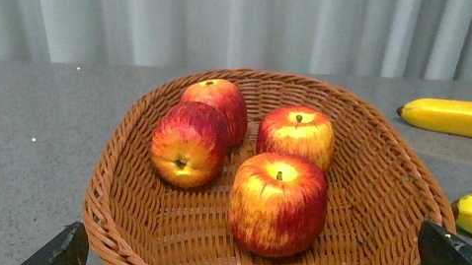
- How far is the red apple located at (218, 93) from my fingertips (cm)? Round it.
= 28
- My fingers vs the brown woven wicker basket located at (162, 237): how far apart, left to right (cm)? Round it. Use signs: + is right.
= -5
- How far in front of the end effector tip, along its axis, is the brown woven wicker basket located at (162, 237) (cm)? Round it.
= 14
